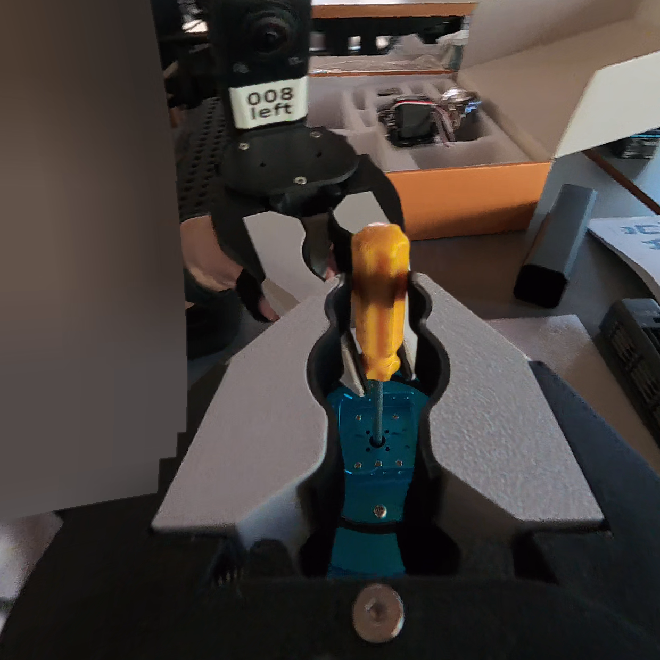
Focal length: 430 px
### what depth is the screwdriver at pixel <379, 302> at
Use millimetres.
137 millimetres.

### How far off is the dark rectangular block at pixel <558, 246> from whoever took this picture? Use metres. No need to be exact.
0.38 metres.

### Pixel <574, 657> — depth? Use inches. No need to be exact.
2 inches.

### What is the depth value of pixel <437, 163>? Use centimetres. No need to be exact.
49 centimetres.

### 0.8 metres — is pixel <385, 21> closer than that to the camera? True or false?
False.

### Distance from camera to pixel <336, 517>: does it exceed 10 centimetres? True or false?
True.

